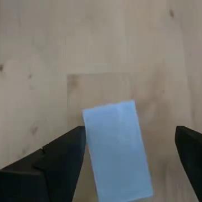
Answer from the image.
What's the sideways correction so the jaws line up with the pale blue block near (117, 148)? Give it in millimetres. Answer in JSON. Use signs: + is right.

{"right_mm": -7}

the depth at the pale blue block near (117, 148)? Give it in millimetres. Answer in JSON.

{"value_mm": 112}

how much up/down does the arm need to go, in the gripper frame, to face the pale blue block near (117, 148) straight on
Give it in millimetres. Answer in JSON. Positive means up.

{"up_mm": -11}

